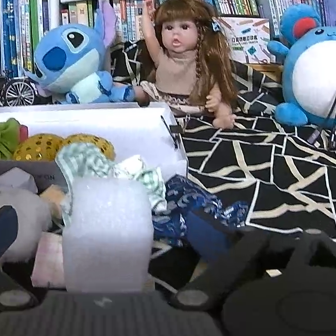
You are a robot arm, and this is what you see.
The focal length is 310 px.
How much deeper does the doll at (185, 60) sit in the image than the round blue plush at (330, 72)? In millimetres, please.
Around 85 mm
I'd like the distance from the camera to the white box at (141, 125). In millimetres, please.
Around 469 mm
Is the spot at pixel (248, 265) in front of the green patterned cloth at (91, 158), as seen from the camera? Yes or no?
Yes
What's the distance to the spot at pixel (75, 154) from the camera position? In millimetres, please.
Around 219 mm
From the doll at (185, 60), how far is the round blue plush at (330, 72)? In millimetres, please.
Around 255 mm
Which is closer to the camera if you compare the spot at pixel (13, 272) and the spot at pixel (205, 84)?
The spot at pixel (13, 272)
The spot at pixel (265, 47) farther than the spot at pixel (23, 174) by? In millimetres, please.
Around 333 mm
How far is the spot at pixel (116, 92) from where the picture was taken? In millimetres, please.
Around 522 mm
